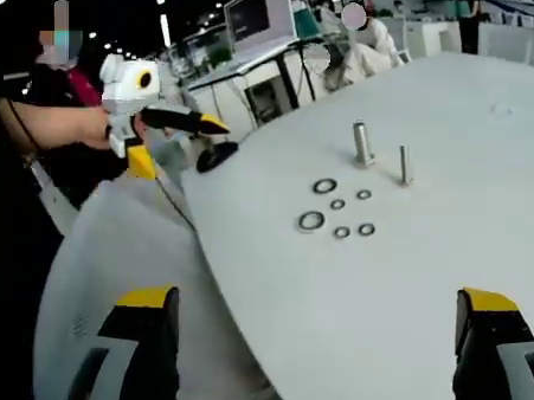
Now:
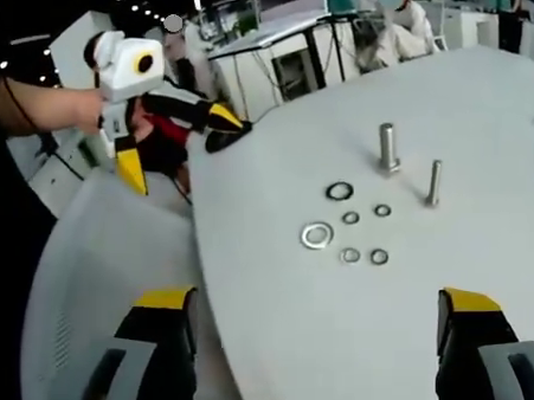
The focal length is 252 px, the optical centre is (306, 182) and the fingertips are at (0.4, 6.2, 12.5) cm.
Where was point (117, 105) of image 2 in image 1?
[122, 116]
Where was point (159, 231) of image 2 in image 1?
[164, 241]
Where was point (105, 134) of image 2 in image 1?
[115, 137]
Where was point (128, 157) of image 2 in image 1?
[139, 152]
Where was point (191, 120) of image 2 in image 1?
[184, 128]
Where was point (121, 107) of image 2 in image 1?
[126, 117]
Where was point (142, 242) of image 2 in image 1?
[150, 248]
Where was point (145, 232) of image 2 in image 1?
[151, 240]
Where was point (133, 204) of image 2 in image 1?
[139, 215]
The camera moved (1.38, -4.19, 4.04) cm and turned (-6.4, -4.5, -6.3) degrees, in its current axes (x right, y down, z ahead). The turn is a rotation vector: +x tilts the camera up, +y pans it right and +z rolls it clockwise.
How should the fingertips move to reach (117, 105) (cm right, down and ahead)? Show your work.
Match in image 1: (122, 116)
Lens distortion: too large to triangulate
Estimated depth: about 20.6 cm
Right of the camera: about -20.4 cm
Down from the camera: about -8.3 cm
From the fingertips = (right, down, depth) - fingertips = (-20.4, -8.3, 20.6) - (0.4, 6.2, 12.5) = (-20.8, -14.5, 8.1) cm
If I closed now, would that point be between the fingertips? no
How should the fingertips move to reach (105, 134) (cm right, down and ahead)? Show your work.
Match in image 1: (115, 137)
Lens distortion: too large to triangulate
Estimated depth: about 18.8 cm
Right of the camera: about -20.0 cm
Down from the camera: about -4.8 cm
From the fingertips = (right, down, depth) - fingertips = (-20.0, -4.8, 18.8) - (0.4, 6.2, 12.5) = (-20.4, -11.0, 6.3) cm
If I closed now, would that point be between the fingertips? no
